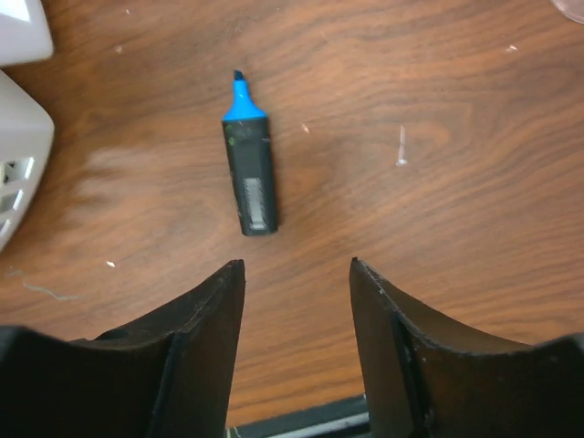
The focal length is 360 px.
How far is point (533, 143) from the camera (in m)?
0.22
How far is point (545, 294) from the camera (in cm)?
25.5
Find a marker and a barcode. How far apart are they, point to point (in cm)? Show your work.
Marker: at (246, 127), depth ~ 20.7 cm
Barcode: at (252, 184), depth ~ 21.9 cm
Gap in the image plane ~ 3.2 cm
Depth gap = 21.9 - 20.7 = 1.2 cm
Distance = sqrt(gap in the image plane**2 + depth gap**2) = sqrt(3.2**2 + 1.2**2) = 3.4 cm
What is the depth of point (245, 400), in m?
0.28
